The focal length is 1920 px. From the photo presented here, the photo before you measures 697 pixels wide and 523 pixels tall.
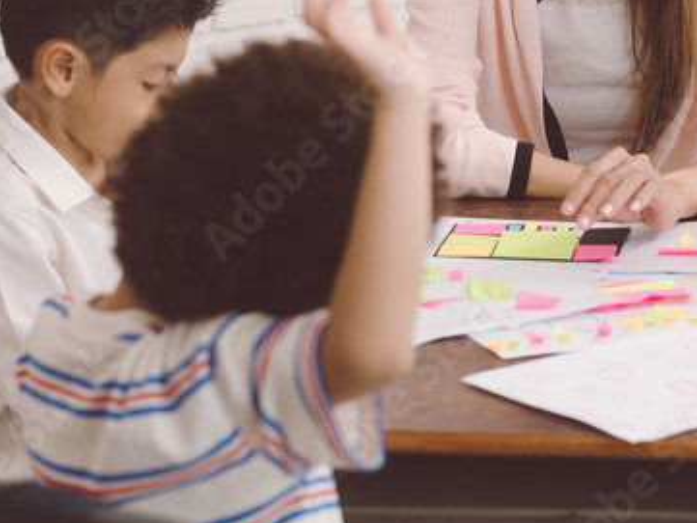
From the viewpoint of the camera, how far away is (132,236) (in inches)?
45.1

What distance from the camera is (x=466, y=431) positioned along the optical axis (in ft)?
4.68

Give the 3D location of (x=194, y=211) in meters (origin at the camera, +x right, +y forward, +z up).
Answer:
(-0.09, 1.12, 0.03)

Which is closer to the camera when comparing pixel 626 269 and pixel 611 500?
pixel 611 500

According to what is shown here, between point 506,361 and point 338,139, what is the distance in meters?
0.52

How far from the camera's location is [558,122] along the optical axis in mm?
2340

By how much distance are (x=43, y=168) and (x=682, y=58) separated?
0.84m

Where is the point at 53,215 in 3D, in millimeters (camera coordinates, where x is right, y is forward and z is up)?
(-266, 1759, 43)

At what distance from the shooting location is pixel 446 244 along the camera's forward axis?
1.94m

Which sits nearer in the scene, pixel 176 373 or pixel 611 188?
pixel 176 373

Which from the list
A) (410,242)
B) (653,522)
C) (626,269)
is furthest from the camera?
(626,269)

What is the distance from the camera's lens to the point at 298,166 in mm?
1120

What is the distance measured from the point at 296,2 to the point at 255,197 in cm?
202

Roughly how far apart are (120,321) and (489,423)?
37cm

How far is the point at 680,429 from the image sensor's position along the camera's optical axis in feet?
4.60

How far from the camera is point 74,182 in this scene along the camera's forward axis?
179 cm

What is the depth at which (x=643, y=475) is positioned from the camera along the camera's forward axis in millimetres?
1543

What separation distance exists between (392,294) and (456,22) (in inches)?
49.3

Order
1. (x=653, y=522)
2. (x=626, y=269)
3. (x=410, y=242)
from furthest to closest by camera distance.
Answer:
1. (x=626, y=269)
2. (x=653, y=522)
3. (x=410, y=242)

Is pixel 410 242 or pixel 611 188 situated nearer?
pixel 410 242

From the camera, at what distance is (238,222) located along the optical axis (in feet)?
3.70

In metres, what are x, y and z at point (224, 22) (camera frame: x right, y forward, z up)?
(-0.19, 3.02, 0.38)

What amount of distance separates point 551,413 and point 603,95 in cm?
93
